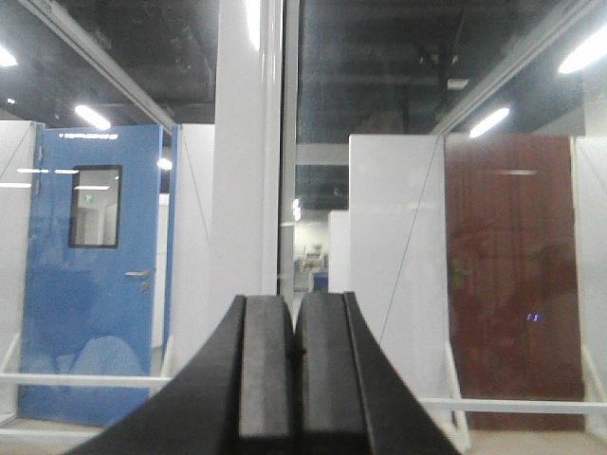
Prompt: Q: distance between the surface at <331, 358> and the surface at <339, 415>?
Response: 1.4 cm

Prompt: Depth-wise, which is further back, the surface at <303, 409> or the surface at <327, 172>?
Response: the surface at <327, 172>

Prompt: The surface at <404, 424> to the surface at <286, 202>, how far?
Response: 43.8 cm

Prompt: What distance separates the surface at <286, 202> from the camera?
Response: 50.8 cm

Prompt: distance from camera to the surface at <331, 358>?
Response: 8.7 cm

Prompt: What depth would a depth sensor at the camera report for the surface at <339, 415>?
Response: 7.5 cm

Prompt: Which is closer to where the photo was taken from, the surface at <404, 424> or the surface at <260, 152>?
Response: the surface at <404, 424>

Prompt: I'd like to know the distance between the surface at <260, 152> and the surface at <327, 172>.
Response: 8.5 cm

